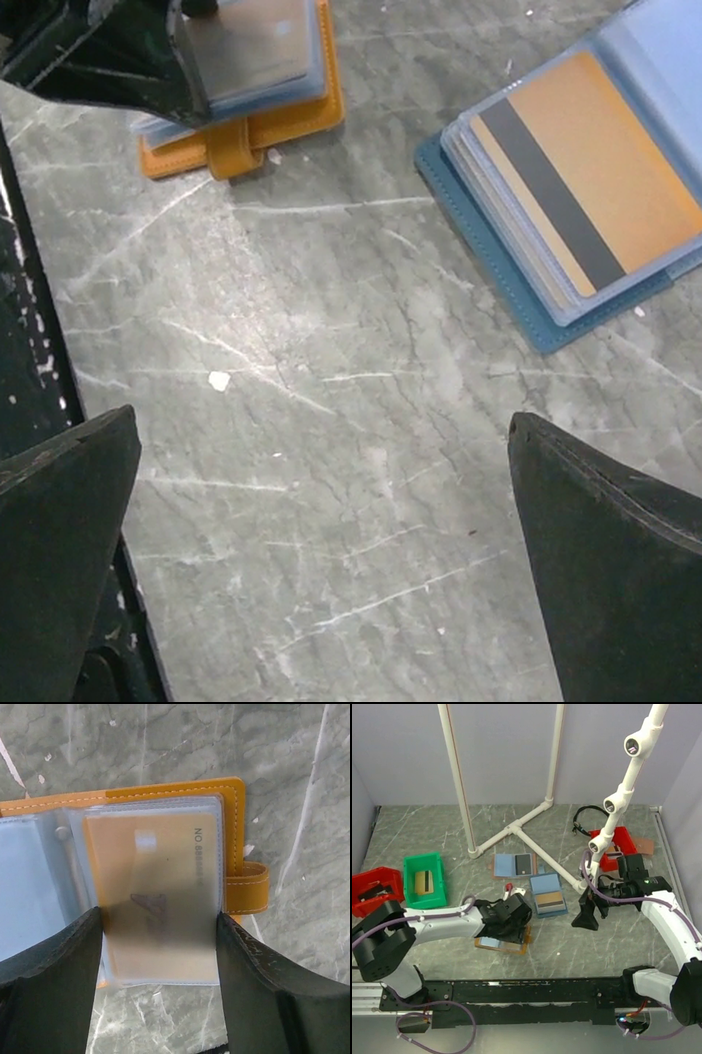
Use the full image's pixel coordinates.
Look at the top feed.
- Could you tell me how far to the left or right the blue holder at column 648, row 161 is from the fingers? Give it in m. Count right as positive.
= +0.121
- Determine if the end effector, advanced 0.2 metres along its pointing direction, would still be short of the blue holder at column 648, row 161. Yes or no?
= No
